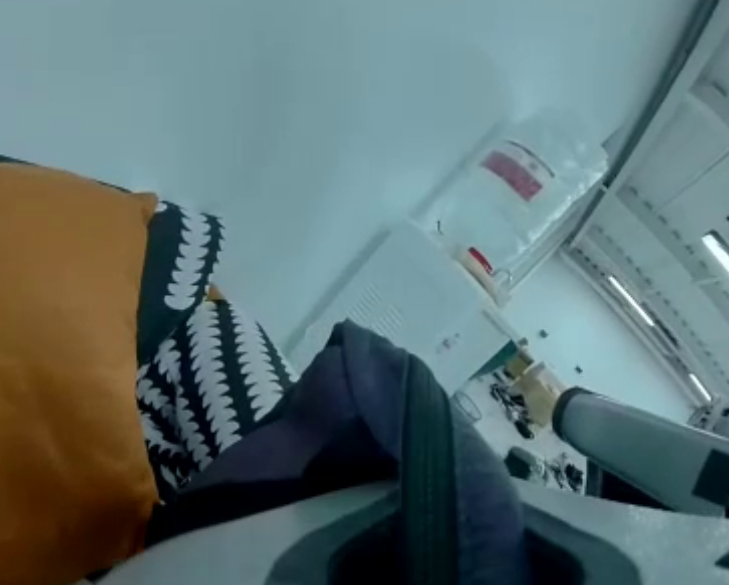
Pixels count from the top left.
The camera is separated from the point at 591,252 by 478.1 centimetres.
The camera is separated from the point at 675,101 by 118.2 centimetres.
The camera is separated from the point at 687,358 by 339.6 centimetres.
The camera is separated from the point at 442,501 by 7.5 centimetres.
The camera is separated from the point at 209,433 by 36.8 centimetres.
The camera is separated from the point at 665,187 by 207.5 centimetres.
